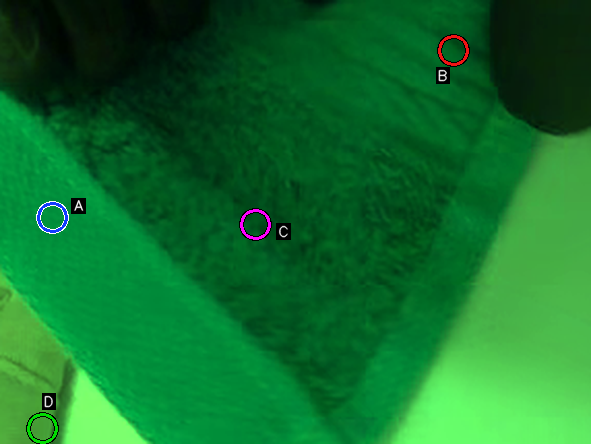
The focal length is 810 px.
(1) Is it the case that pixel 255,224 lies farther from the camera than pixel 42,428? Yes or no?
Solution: no
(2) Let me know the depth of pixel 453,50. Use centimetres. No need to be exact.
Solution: 13 cm
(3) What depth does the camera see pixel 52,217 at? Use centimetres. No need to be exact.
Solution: 13 cm
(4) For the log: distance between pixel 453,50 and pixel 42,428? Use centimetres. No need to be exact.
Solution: 10 cm
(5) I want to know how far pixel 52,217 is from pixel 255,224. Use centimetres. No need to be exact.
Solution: 3 cm
